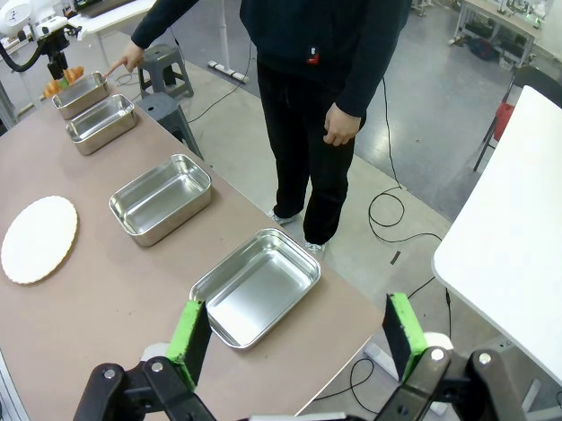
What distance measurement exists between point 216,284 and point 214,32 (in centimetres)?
343.4

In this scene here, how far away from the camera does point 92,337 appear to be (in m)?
0.458

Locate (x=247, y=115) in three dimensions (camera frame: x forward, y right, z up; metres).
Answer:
(2.251, -0.240, 0.681)

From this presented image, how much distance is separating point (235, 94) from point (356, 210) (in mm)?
1369

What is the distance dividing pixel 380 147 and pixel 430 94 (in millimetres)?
946

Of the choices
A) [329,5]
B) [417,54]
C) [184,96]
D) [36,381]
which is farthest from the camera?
[417,54]

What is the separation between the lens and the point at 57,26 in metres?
0.612

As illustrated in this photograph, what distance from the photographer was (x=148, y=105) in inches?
62.86

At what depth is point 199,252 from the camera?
56.5 cm

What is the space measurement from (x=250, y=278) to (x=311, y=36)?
1.789 ft

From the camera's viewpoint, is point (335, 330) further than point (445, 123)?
No

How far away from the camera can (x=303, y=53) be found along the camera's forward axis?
0.716m

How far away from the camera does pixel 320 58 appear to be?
71.6cm

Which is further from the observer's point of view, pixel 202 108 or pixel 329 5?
pixel 202 108

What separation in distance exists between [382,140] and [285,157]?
1109mm

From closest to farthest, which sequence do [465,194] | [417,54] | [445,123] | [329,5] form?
[329,5], [465,194], [445,123], [417,54]

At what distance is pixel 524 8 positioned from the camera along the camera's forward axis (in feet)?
8.459

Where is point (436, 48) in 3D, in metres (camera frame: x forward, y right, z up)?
(3.078, 1.769, 1.853)

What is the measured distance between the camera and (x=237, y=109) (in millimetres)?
2287

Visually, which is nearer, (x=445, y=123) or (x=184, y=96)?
(x=445, y=123)

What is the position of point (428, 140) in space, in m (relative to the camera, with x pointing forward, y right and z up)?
(2.097, 1.041, 0.497)

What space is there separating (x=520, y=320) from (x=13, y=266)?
1040mm

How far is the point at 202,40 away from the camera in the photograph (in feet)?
10.006
